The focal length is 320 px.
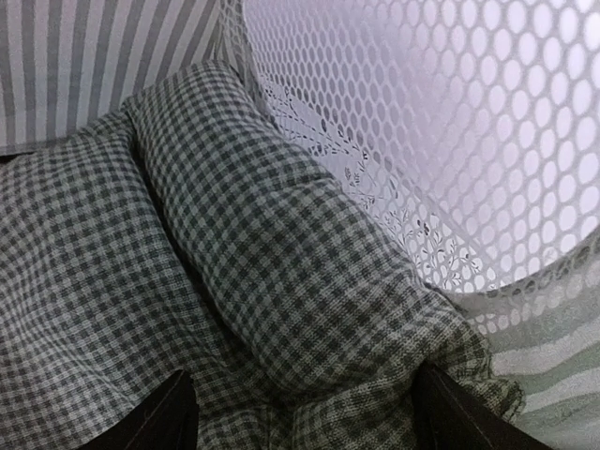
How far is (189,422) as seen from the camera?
0.08 m

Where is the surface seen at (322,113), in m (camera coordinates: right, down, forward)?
(0.026, -0.134, 0.377)

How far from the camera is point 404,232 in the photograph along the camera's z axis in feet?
1.09

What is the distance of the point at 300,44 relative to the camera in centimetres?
34.7

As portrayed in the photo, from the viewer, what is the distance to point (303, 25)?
326mm

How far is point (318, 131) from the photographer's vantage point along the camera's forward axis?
0.36 meters

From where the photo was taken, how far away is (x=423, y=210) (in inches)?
14.35

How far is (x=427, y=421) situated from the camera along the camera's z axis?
81 millimetres

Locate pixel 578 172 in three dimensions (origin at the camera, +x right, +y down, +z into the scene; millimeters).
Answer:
(317, -57, 267)

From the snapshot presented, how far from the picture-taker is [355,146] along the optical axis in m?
0.37

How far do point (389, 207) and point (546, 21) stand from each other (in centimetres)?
26.3

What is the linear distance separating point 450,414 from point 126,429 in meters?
0.08

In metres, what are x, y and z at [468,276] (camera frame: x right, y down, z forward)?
(0.202, 0.064, 0.348)

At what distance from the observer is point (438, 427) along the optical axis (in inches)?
2.93
